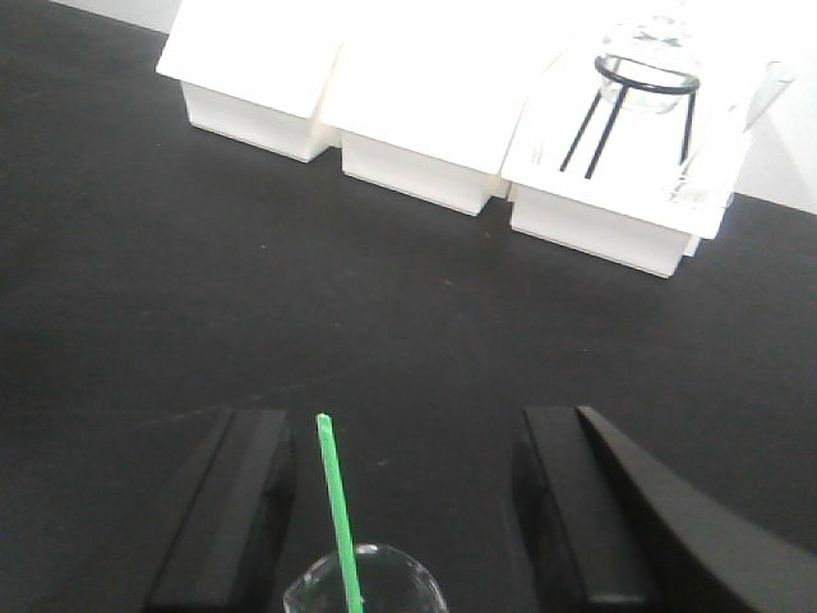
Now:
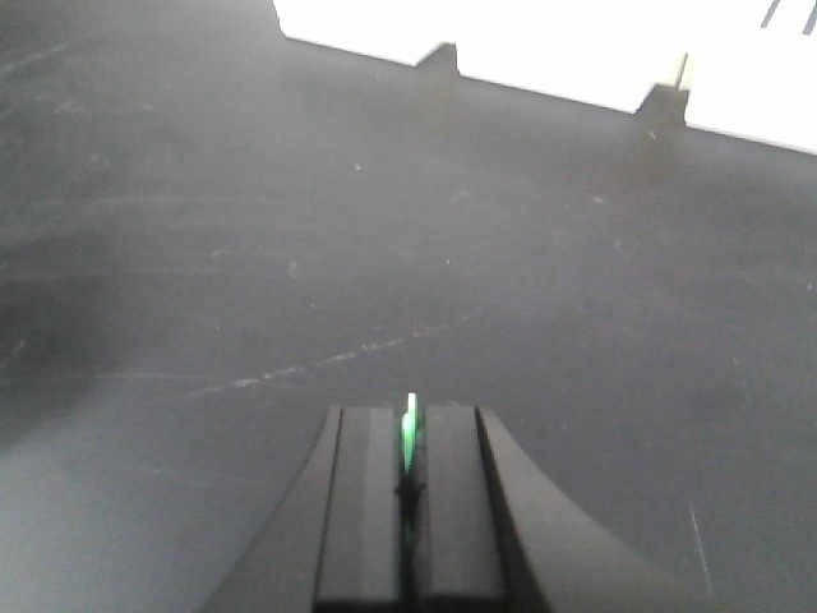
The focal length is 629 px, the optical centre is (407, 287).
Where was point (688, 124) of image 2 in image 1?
[513, 228]
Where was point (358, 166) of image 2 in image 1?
[263, 246]
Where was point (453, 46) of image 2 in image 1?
[339, 150]
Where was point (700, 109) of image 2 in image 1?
[521, 218]
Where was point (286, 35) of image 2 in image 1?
[192, 124]
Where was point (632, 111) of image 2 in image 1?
[474, 215]
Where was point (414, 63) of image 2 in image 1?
[306, 160]
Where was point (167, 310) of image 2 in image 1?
[107, 360]
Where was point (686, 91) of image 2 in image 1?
[512, 202]
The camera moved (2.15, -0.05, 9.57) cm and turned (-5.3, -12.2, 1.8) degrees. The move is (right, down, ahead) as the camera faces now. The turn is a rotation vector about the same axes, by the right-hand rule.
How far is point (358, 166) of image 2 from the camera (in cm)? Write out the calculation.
Same point in image 1: (263, 246)
Lens distortion: small
Corrected for the turn = (263, 246) rotated by (5.3, 12.2, -1.8) degrees = (397, 191)
Disparity in x = 397 - 358 = 39 px
Pixels from centre = 397 - 407 = -10 px
Depth = (focal length * move right - pixels from centre * move ahead) / disparity = (629 * 2.15 - (-10) * 9.57) / 39 = (1352.35 - (-95.7)) / 39 = 1448.05 / 39 = 37.1 cm
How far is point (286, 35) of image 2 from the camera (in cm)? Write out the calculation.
Same point in image 1: (192, 124)
Lens distortion: small
Corrected for the turn = (192, 124) rotated by (5.3, 12.2, -1.8) degrees = (324, 74)
Disparity in y = 74 - 35 = 39 px
Pixels from centre = 74 - 287 = -213 px
Depth = (focal length * move down - pixels from centre * move ahead) / disparity = (629 * (-0.05) - (-213) * 9.57) / 39 = (-31.45 - (-2038.41)) / 39 = 2006.96 / 39 = 51.5 cm
